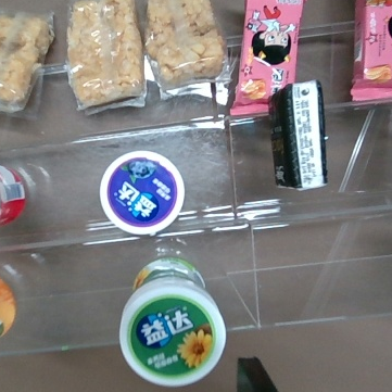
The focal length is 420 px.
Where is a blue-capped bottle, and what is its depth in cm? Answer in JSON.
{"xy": [142, 191], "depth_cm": 26.9}
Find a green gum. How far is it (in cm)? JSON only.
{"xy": [173, 336], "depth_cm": 21.5}
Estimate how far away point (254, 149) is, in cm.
42.9
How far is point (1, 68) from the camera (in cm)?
38.1
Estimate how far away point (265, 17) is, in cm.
35.6
